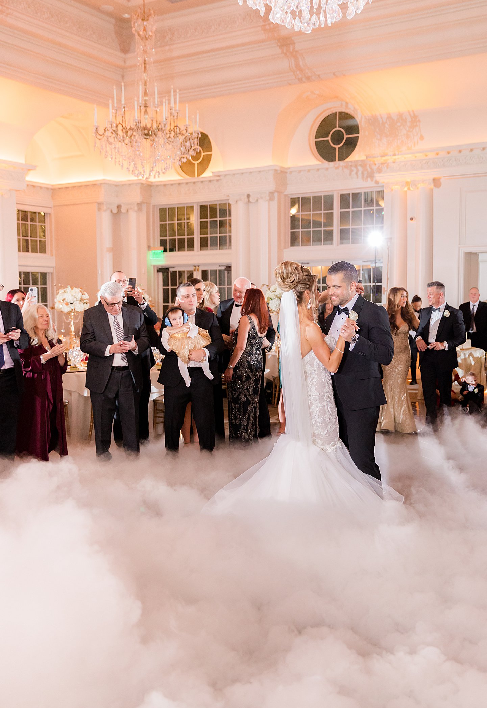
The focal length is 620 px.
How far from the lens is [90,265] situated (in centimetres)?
1504

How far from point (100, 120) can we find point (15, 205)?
3.28m

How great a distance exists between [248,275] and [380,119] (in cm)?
413

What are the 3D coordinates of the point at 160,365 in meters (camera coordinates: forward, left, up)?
(7.32, 0.98, -0.13)

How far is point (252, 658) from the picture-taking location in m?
2.83

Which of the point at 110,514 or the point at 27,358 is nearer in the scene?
the point at 110,514

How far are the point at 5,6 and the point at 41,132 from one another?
14.9 ft

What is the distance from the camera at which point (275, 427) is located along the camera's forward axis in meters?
7.32

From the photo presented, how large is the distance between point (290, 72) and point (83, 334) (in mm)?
8639

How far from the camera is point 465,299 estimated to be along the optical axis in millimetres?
11560

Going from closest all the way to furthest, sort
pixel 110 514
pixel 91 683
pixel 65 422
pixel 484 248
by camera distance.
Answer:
pixel 91 683, pixel 110 514, pixel 65 422, pixel 484 248

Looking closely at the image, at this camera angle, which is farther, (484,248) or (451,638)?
(484,248)

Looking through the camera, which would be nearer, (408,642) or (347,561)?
(408,642)

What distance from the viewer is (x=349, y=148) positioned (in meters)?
12.9

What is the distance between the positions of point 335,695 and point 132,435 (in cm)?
333

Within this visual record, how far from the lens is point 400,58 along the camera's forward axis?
10.9 meters

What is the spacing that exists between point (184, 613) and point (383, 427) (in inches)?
165

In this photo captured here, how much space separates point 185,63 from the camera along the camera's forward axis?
12.7m

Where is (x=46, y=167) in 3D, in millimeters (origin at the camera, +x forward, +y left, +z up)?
(15401, 4920, 4654)

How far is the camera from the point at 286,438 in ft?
13.5

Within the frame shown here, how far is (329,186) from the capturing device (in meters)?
13.0

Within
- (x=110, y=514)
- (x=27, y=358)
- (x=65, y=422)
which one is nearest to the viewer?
(x=110, y=514)

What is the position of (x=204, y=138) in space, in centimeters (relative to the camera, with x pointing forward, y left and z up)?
(1436, 90, 503)
